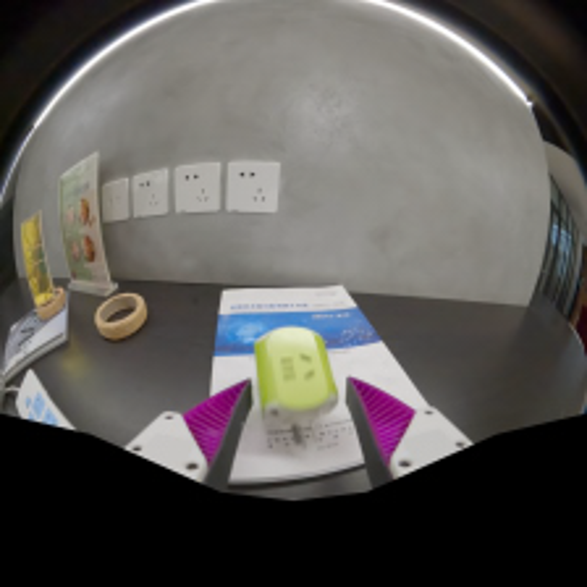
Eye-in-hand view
### Please report the distance between the lens and the spot at pixel x=129, y=402. [meters]
0.182

### How far away from the viewer does the spot at pixel x=402, y=255 sit, in meters?
0.398

### The spot at pixel x=292, y=192 is how far from the camera, in meters?
0.347

